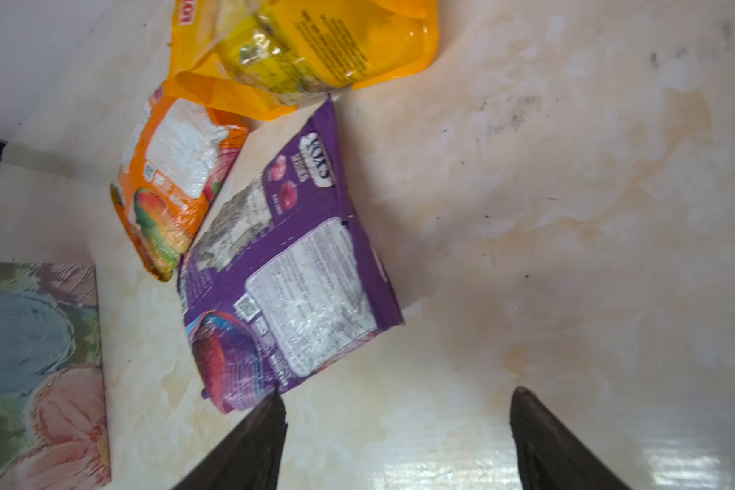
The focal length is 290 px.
If you compare how far the orange snack packet at pixel <188, 140> and the yellow mango packet at pixel <259, 55> are from the gripper's fingertips, which one is farther?
Answer: The orange snack packet
Is the purple packet at pixel <287, 293> hovering to the left of the claw? Write 1 for yes and 0 for no.
Answer: 1
Looking from the purple packet at pixel <287, 293> in the image, is the orange snack packet at pixel <188, 140> up or down?
Answer: Up
